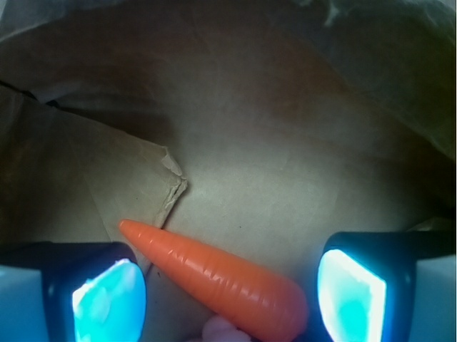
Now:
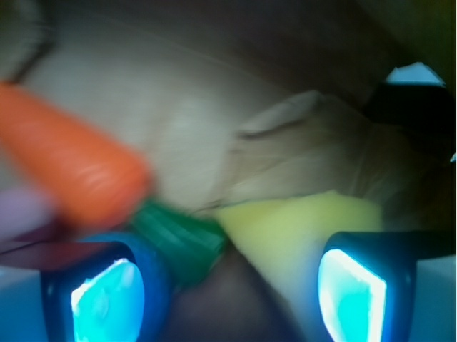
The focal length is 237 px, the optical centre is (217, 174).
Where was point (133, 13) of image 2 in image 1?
[250, 151]
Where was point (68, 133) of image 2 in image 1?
[246, 284]
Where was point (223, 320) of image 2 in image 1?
out of view
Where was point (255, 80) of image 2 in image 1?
[361, 196]
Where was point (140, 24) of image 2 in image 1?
[257, 160]
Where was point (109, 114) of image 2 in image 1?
[249, 242]
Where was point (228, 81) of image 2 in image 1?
[340, 200]
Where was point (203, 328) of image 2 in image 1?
out of view
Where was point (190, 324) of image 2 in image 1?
out of view
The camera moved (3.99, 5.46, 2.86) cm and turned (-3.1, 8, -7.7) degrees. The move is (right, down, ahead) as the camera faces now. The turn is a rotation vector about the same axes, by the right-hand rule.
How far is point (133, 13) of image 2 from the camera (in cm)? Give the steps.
In image 1: (250, 151)
Lens distortion: too large to triangulate
Depth by eye ≈ 10.2 cm
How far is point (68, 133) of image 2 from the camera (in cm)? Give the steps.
In image 1: (246, 284)
Lens distortion: too large to triangulate
Depth by eye ≈ 7.3 cm
